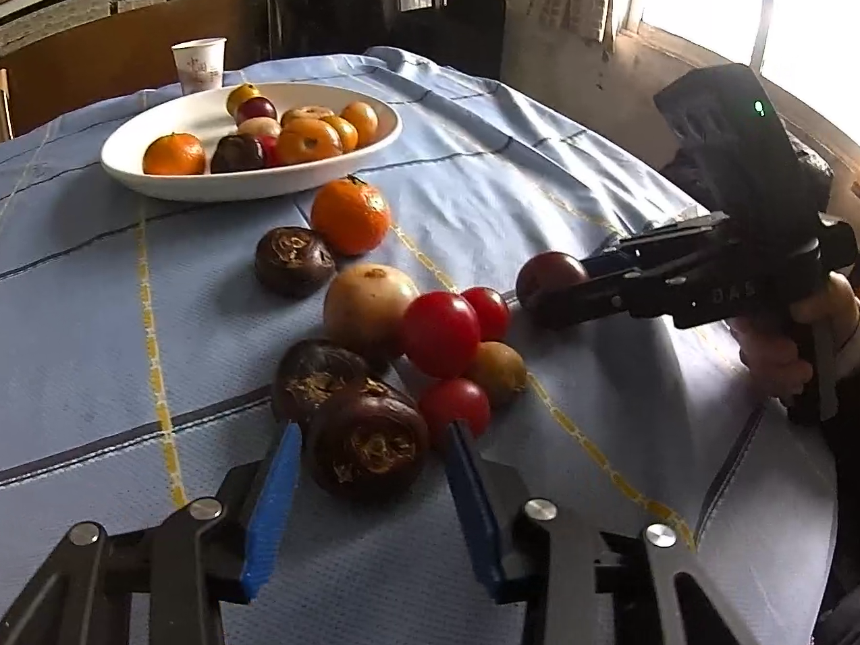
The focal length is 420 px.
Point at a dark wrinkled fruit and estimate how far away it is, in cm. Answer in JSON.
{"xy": [293, 260], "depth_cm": 19.9}
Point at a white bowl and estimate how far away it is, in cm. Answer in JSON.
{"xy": [199, 114], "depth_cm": 36.8}
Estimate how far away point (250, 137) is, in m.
0.247
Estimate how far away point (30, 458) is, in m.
0.132
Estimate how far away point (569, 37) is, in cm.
117.9
